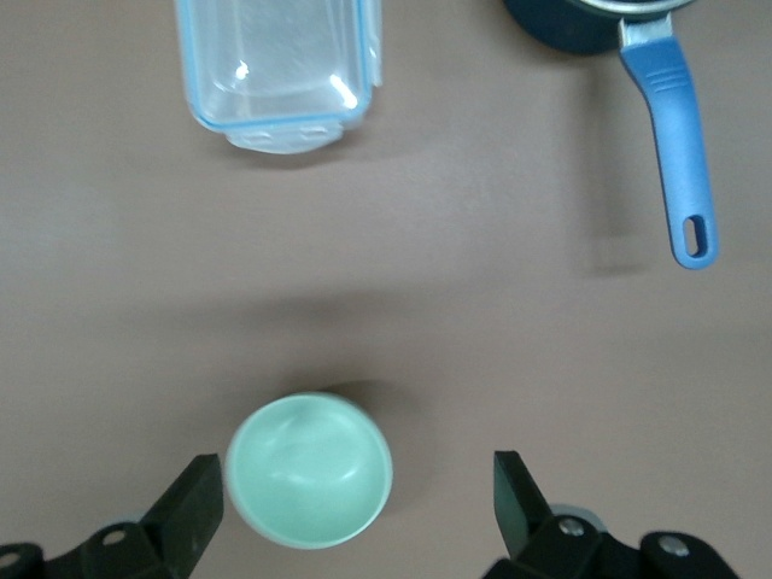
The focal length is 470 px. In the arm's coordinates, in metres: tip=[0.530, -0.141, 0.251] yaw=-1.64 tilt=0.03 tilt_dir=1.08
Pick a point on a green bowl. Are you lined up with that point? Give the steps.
Green bowl: at (309, 471)
Where the gripper would land: (381, 327)
Gap right in the picture ≈ -0.068 m
Gap up in the picture ≈ -0.132 m
Picture right, in the arm's axes = (cos(yaw), sin(yaw)) = (cos(-1.64), sin(-1.64)) = (-0.069, -0.998)
Picture up, in the arm's axes = (-sin(yaw), cos(yaw)) = (0.998, -0.069)
Move = gap right × picture right + gap up × picture up = -0.068 × (-0.069, -0.998) + (-0.132) × (0.998, -0.069) = (-0.127, 0.077) m
Goal = tip + move = (0.530, -0.141) + (-0.127, 0.077) = (0.403, -0.064) m
Distance to move = √((-0.127)² + 0.077²) = 0.149 m
Lined up (within 0.02 m)? 0.149 ≥ 0.02, so no
